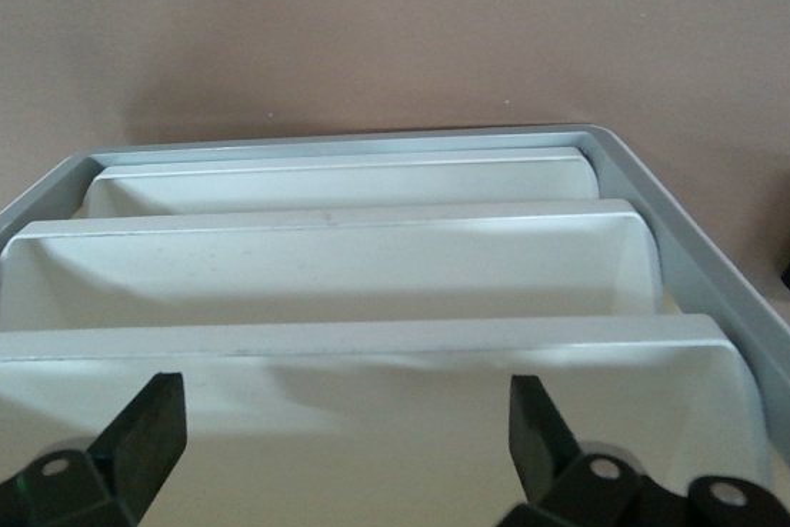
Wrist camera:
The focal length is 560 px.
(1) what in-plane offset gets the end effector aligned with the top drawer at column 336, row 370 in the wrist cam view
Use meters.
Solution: 0.003 left, 0.012 up
